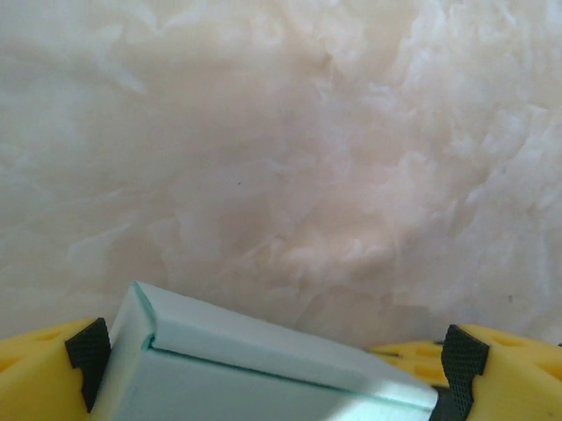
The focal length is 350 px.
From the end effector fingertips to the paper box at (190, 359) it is 2.8 cm.
